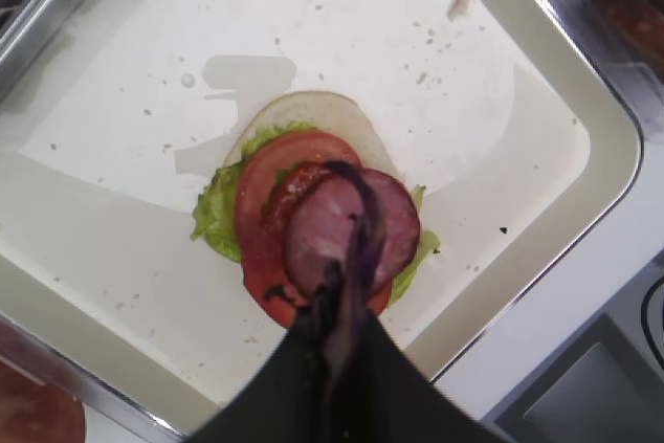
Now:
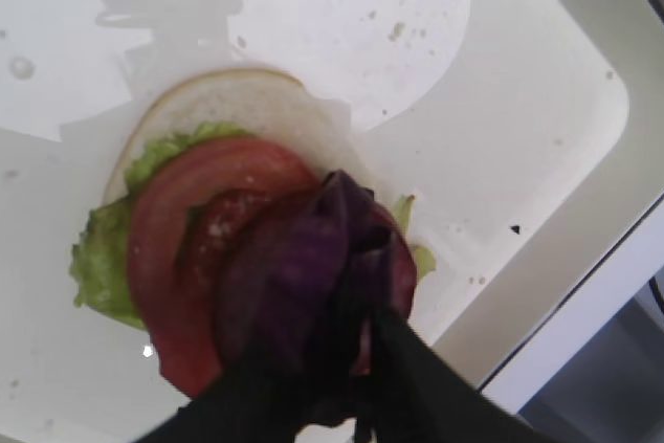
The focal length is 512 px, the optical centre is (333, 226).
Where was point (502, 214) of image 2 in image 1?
[495, 217]
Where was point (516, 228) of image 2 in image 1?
[504, 229]
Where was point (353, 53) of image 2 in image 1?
[392, 90]
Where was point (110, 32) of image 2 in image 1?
[243, 64]
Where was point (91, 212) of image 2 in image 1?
[217, 169]
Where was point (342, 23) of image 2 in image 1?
[386, 70]
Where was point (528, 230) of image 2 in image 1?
[513, 232]
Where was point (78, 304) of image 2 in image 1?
[195, 236]
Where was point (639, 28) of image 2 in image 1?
[588, 87]
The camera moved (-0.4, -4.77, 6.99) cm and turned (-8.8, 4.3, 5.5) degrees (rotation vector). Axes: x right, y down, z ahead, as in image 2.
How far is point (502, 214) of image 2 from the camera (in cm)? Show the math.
Same point in image 1: (495, 217)
Lens distortion: small
Without the rotation = (495, 217) rotated by (8.8, -4.3, -5.5) degrees = (451, 125)
Parallax in y = 125 - 214 = -89 px
Pixels from centre = 125 - 226 = -101 px
Depth = (focal length * move down - pixels from centre * move ahead) / parallax = (512 * (-4.77) - (-101) * 6.99) / (-89) = (-2442.24 - (-705.99)) / (-89) = -1736.25 / (-89) = 19.5 cm
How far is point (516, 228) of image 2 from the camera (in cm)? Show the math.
Same point in image 1: (504, 229)
Lens distortion: small
Without the rotation = (504, 229) rotated by (8.8, -4.3, -5.5) degrees = (460, 136)
Parallax in y = 136 - 228 = -92 px
Pixels from centre = 136 - 226 = -90 px
Depth = (focal length * move down - pixels from centre * move ahead) / parallax = (512 * (-4.77) - (-90) * 6.99) / (-92) = (-2442.24 - (-629.1)) / (-92) = -1813.14 / (-92) = 19.7 cm
